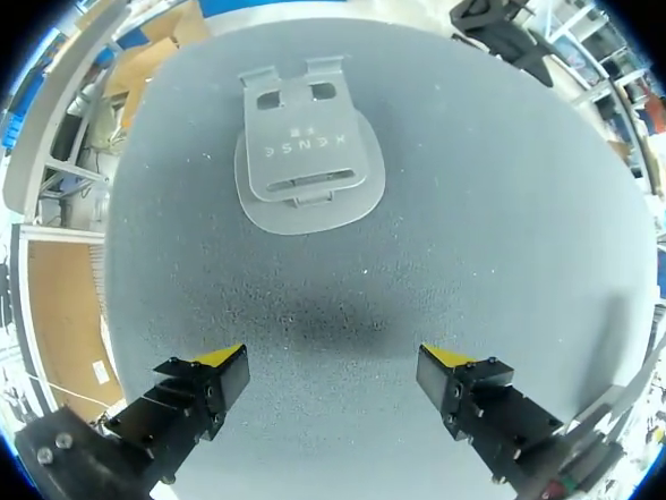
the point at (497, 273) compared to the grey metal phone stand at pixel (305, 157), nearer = grey metal phone stand at pixel (305, 157)
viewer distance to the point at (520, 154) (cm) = 13.7
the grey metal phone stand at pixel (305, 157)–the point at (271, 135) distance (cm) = 2.3
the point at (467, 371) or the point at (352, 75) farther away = point at (352, 75)
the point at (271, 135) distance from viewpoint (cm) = 10.9
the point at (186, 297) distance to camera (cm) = 12.5
